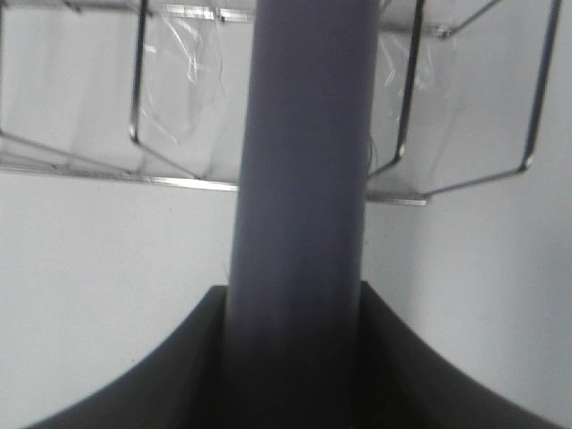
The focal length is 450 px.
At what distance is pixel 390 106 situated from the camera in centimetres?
23.5

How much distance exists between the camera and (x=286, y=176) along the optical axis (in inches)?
3.56

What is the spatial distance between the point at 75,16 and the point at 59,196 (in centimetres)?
9.7

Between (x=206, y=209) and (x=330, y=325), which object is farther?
(x=206, y=209)

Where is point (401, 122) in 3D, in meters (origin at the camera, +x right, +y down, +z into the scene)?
(0.060, -0.040, 0.235)

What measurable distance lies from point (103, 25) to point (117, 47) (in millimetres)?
14

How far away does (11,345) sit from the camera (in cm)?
24.8

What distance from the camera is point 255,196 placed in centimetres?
9.2

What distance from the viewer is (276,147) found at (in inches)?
3.59

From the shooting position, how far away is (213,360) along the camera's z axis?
80mm

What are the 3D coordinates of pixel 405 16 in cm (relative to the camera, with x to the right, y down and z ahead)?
(6.1, -9.4, 23.2)

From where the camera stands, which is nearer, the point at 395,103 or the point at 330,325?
the point at 330,325

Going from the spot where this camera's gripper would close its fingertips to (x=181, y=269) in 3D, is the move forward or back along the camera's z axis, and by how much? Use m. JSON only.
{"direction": "forward", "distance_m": 0.123}

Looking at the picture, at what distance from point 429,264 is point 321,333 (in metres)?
0.161

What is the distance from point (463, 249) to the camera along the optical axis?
235 mm

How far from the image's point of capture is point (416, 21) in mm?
231

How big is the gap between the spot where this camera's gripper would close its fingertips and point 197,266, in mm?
131

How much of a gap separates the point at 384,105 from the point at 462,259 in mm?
90

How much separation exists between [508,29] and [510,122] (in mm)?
47

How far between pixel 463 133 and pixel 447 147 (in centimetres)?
1.1

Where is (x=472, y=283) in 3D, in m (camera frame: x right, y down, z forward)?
(0.097, 0.044, 0.235)

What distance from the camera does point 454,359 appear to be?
23.5 centimetres

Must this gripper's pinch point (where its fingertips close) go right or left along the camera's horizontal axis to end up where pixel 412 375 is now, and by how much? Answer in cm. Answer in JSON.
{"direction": "right", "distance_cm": 2.1}

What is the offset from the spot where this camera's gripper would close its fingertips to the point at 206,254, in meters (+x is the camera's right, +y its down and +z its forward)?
(-0.044, -0.001, 0.122)
